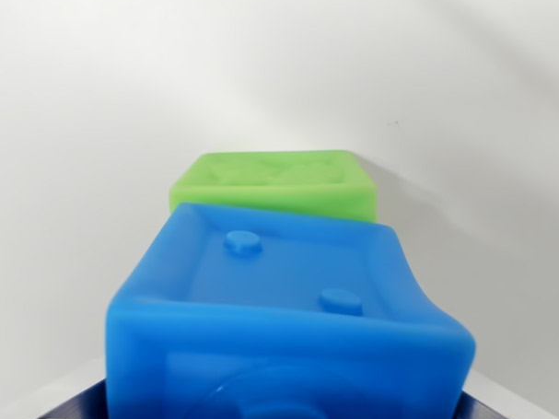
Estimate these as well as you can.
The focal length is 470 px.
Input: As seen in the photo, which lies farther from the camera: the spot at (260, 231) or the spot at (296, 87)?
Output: The spot at (296, 87)
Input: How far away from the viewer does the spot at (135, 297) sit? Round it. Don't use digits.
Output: Seven centimetres
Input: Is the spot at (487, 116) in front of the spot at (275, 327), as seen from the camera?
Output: No
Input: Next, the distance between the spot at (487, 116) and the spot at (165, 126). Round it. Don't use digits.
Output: Eleven centimetres
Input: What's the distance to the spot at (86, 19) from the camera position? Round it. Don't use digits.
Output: Sixteen centimetres
